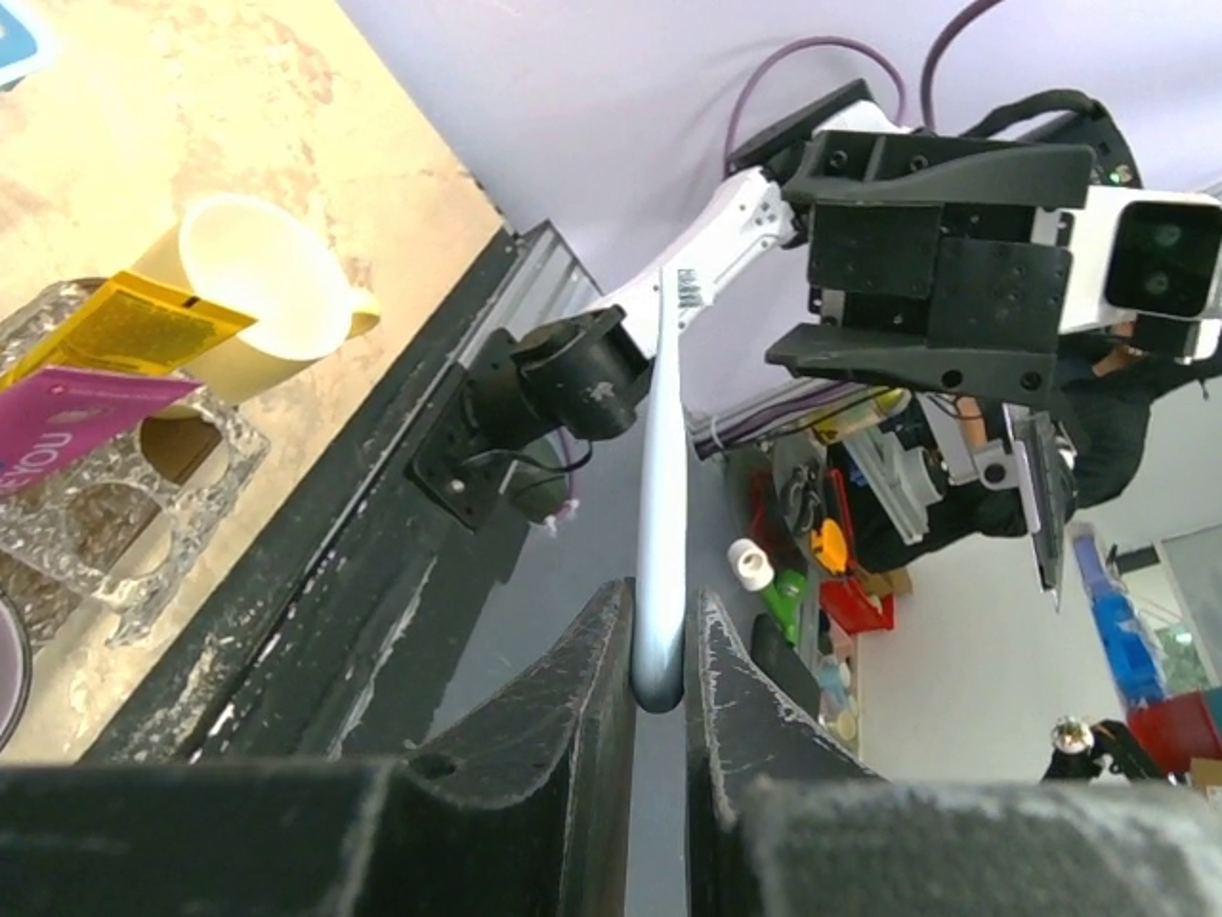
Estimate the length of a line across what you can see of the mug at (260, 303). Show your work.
Real span ≈ 8.0 cm
Edge pixels: (196, 202), (301, 367)
Span in pixels = sqrt((301 - 196)^2 + (367 - 202)^2) = 196 px
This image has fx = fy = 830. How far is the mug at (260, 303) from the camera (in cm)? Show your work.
Depth = focal length * real span / span in pixels = 830 * 8.0 / 196 = 33.9 cm
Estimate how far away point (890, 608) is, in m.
3.167
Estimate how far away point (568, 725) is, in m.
0.082
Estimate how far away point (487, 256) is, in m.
0.763
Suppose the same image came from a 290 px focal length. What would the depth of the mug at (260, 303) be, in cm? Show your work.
Depth = focal length * real span / span in pixels = 290 * 8.0 / 196 = 11.8 cm
